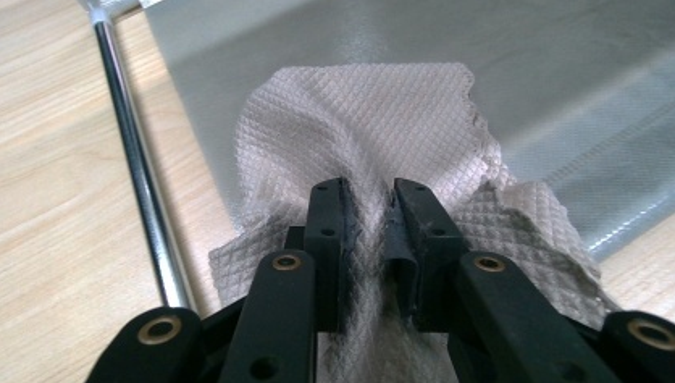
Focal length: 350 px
Tell me the distance from the camera to the silver sheet at (564,96). (Unit: cm)
=> 13.9 centimeters
what depth is the spot at (107,25) at
(Unit: cm)
=> 21.4 centimeters
The frame rod at (136,160) is how far from the camera? (Unit: cm)
=> 15.5 centimeters
Estimate depth: the spot at (249,71). (Unit: cm)
=> 17.7 centimeters
